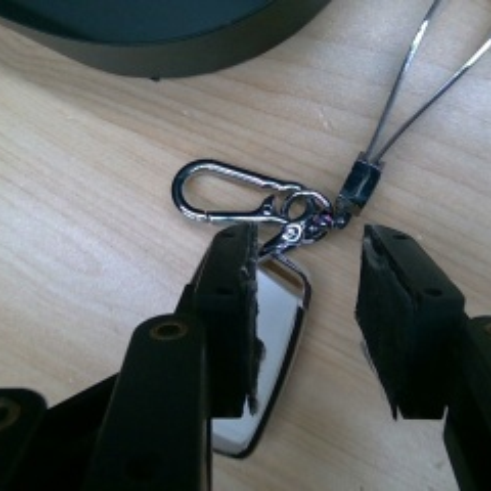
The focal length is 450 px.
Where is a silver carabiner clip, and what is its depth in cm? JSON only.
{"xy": [301, 213], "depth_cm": 14.5}
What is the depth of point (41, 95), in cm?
15.1
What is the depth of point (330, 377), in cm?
15.0
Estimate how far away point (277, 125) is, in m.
0.146
